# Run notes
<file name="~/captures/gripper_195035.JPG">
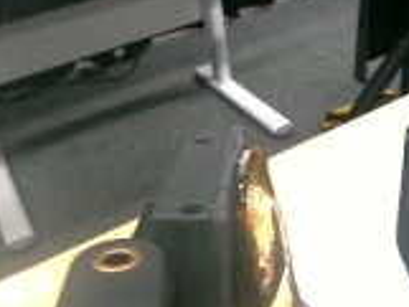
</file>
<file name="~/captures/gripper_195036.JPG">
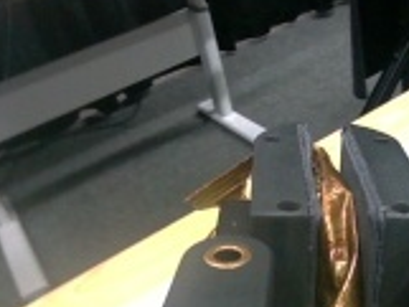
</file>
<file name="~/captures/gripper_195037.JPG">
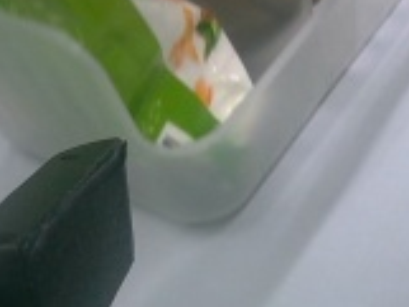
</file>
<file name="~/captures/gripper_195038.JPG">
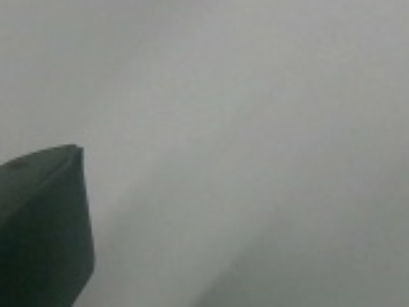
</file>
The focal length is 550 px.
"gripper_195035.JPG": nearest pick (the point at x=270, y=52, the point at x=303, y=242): point at x=303, y=242
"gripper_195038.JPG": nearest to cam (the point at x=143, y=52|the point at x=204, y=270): point at x=204, y=270
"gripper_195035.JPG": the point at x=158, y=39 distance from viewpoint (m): 2.31
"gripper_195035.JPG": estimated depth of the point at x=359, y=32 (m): 1.41
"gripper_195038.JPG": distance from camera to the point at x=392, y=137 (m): 0.12
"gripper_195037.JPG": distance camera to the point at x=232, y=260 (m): 0.20
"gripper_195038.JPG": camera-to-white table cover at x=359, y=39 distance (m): 0.14
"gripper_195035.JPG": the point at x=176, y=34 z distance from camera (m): 2.34
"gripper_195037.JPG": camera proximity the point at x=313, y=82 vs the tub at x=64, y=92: tub at x=64, y=92
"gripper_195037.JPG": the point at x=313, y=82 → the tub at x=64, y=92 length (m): 0.09
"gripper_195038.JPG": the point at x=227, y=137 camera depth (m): 0.14
